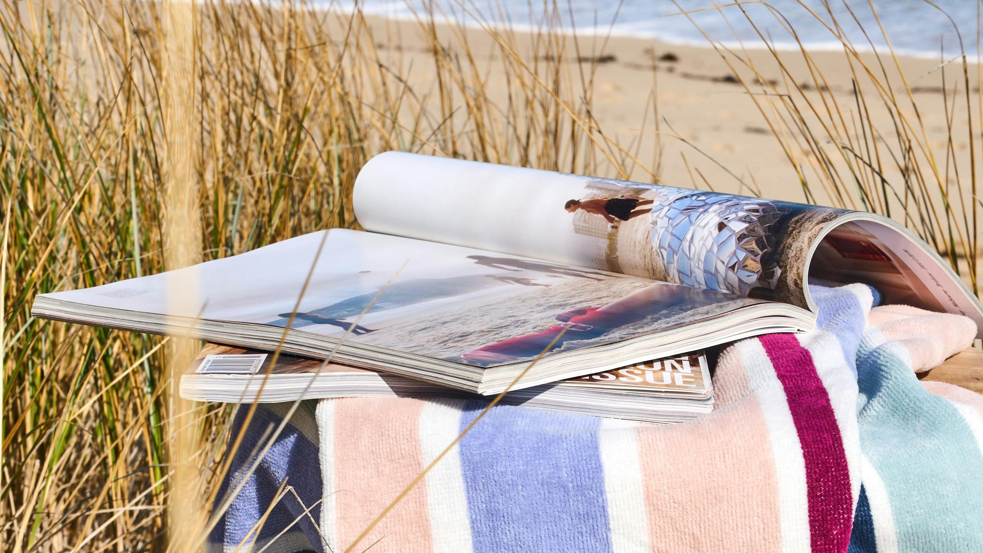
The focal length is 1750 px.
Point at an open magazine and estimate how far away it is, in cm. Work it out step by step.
Pixel: (528, 273)
Opposite edges: (34, 302), (936, 259)
Apparent span = sqrt((936 - 34)**2 + (302 - 259)**2) = 903 px
True span ~ 43.8 cm
Distance = focal length * true span / apparent span = 1750 * 43.8 / 903 = 84.9 cm
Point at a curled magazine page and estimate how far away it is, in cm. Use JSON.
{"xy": [659, 233], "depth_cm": 87.0}
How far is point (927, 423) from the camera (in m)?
0.809
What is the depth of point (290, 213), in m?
1.286
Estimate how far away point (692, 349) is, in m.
0.788
